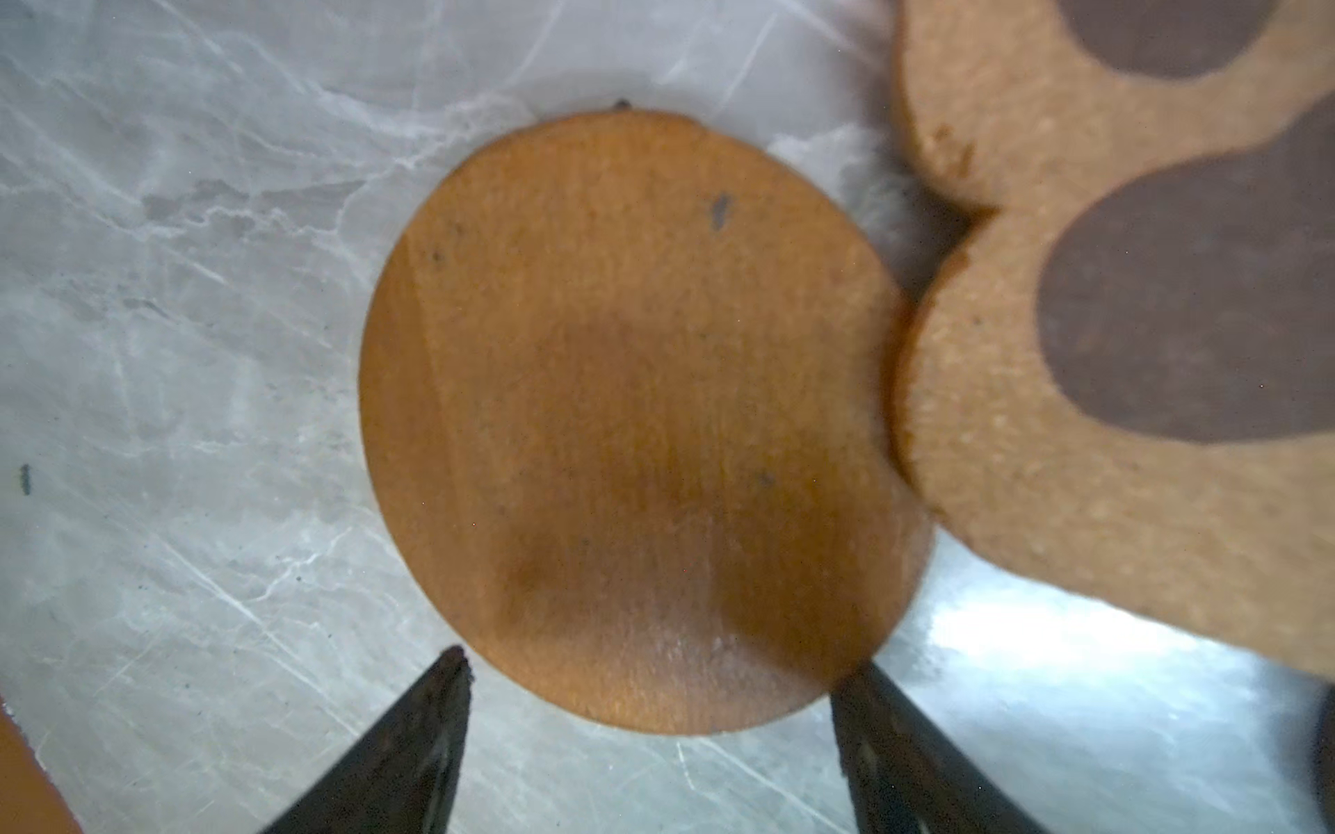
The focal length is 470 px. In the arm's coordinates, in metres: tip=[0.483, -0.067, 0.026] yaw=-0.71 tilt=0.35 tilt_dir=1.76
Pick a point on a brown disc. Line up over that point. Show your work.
Brown disc: at (621, 404)
Going straight down, the gripper lands at: (646, 679)
Offset right in the image: about -0.004 m
Offset up in the image: about 0.053 m
Image right, in the arm's axes = (cos(yaw), sin(yaw)) = (cos(-0.71), sin(-0.71)) = (0.758, -0.652)
Image up, in the arm's axes = (-sin(yaw), cos(yaw)) = (0.652, 0.758)
Move = offset right * image right + offset up * image up = -0.004 * (0.758, -0.652) + 0.053 * (0.652, 0.758) = (0.032, 0.043) m
Target = tip + move = (0.483, -0.067) + (0.032, 0.043) = (0.515, -0.024) m
Distance to move = sqrt(0.032^2 + 0.043^2) = 0.054 m
Lined up to begin with (within 0.02 m)? 0.054 >= 0.02, so no
